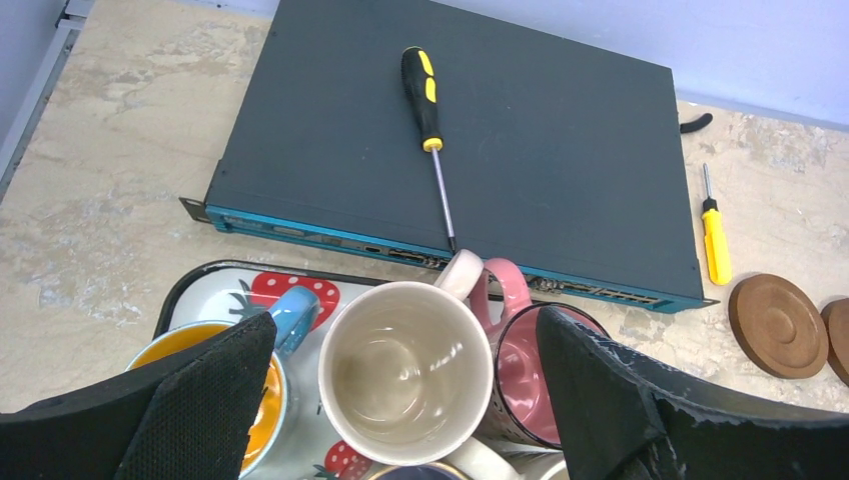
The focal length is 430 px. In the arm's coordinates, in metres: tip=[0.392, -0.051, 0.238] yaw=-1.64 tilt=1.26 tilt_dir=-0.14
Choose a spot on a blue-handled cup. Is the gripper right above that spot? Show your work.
Blue-handled cup: pixel (292, 310)
Going straight down, the gripper lands at: (363, 383)
Gap right in the picture ≈ -0.051 m
Gap up in the picture ≈ 0.032 m
Picture right, in the arm's axes = (cos(yaw), sin(yaw)) = (cos(-1.64), sin(-1.64)) = (-0.069, -0.998)
Picture up, in the arm's axes = (-sin(yaw), cos(yaw)) = (0.998, -0.069)
Move = gap right × picture right + gap up × picture up = -0.051 × (-0.069, -0.998) + 0.032 × (0.998, -0.069) = (0.035, 0.049) m
New position = tip + move = (0.392, -0.051) + (0.035, 0.049) = (0.427, -0.002) m
Length of the move = √(0.035² + 0.049²) = 0.060 m
Lined up (within 0.02 m)? 0.060 ≥ 0.02, so no
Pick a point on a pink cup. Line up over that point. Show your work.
Pink cup: pixel (517, 422)
Going straight down, the gripper lands at: (363, 383)
Gap right in the picture ≈ 0.078 m
Gap up in the picture ≈ -0.031 m
Picture right, in the arm's axes = (cos(yaw), sin(yaw)) = (cos(-1.64), sin(-1.64)) = (-0.069, -0.998)
Picture up, in the arm's axes = (-sin(yaw), cos(yaw)) = (0.998, -0.069)
Move = gap right × picture right + gap up × picture up = 0.078 × (-0.069, -0.998) + (-0.031) × (0.998, -0.069) = (-0.036, -0.076) m
New position = tip + move = (0.392, -0.051) + (-0.036, -0.076) = (0.356, -0.127) m
Length of the move = √((-0.036)² + (-0.076)²) = 0.084 m
Lined up before moving (within 0.02 m)? 0.084 ≥ 0.02, so no
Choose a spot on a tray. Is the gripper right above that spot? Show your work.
Tray: pixel (228, 290)
Going straight down, the gripper lands at: (363, 383)
Gap right in the picture ≈ -0.112 m
Gap up in the picture ≈ 0.068 m
Picture right, in the arm's axes = (cos(yaw), sin(yaw)) = (cos(-1.64), sin(-1.64)) = (-0.069, -0.998)
Picture up, in the arm's axes = (-sin(yaw), cos(yaw)) = (0.998, -0.069)
Move = gap right × picture right + gap up × picture up = -0.112 × (-0.069, -0.998) + 0.068 × (0.998, -0.069) = (0.076, 0.107) m
New position = tip + move = (0.392, -0.051) + (0.076, 0.107) = (0.468, 0.056) m
Length of the move = √(0.076² + 0.107²) = 0.131 m
Lined up (within 0.02 m)? 0.131 ≥ 0.02, so no
